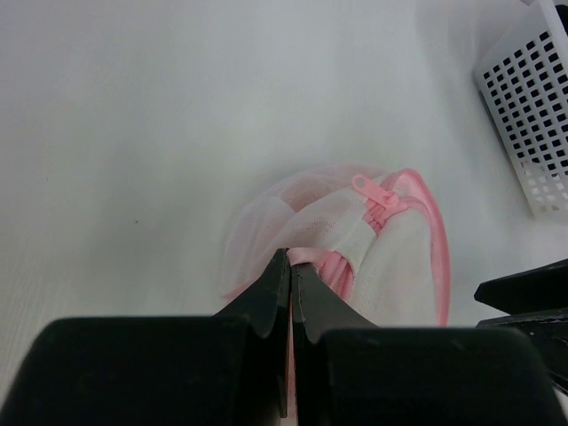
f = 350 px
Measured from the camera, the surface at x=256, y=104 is twenty-eight centimetres away.
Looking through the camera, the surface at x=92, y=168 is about twenty-two centimetres away.
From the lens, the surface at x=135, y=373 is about three centimetres away.
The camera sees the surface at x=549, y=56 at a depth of thirty centimetres.
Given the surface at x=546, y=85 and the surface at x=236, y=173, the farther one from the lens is the surface at x=546, y=85.
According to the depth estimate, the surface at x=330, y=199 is fifteen centimetres from the camera.
